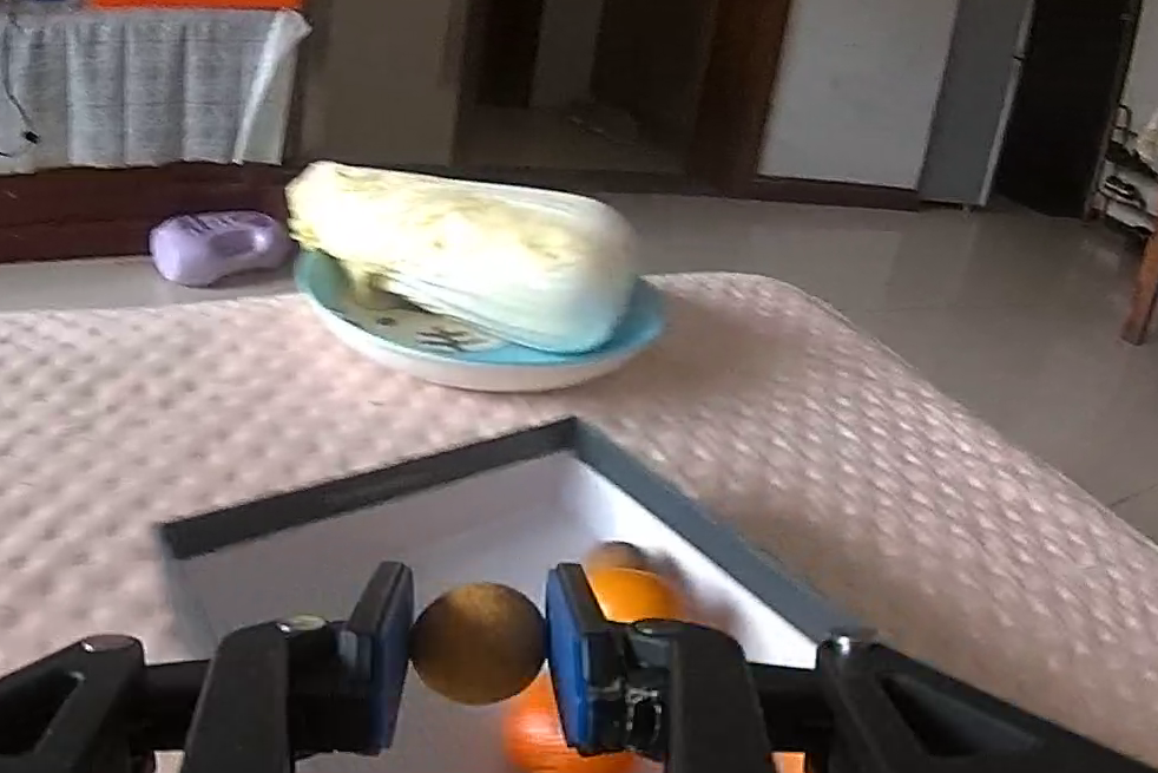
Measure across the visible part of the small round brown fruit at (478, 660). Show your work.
Real span ≈ 1.9 cm
Edge pixels: (478, 583), (478, 706)
Span in the image = 706 − 583 = 123 px
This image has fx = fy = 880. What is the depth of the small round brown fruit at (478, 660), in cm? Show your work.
Depth = focal length × real span ÷ span in the image = 880 × 1.9 ÷ 123 = 13.6 cm
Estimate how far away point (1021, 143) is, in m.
3.531
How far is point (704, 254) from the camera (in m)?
2.246
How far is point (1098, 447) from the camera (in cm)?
158.9
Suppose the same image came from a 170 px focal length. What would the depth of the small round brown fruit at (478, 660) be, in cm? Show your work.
Depth = focal length × real span ÷ span in the image = 170 × 1.9 ÷ 123 = 2.6 cm
